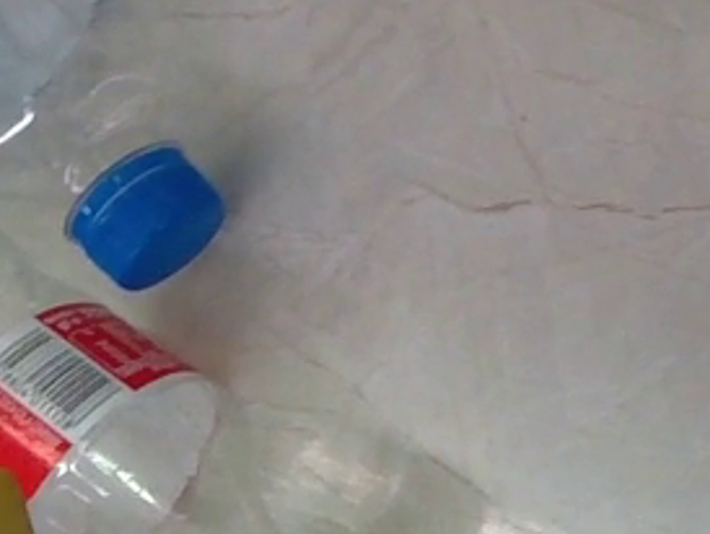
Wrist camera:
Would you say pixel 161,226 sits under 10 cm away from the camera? No.
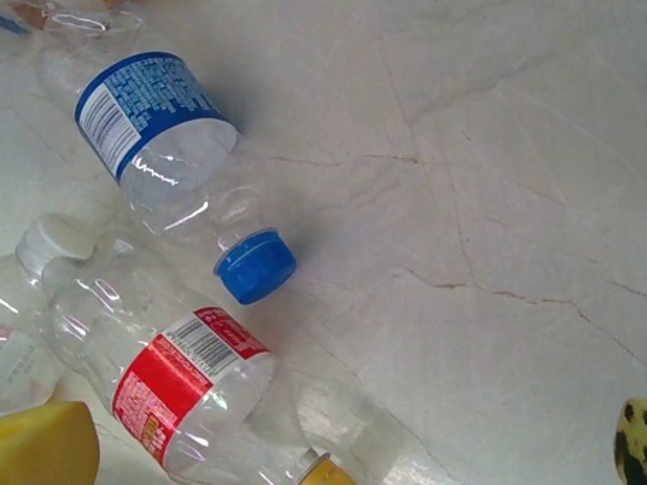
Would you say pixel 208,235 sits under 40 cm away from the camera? Yes.
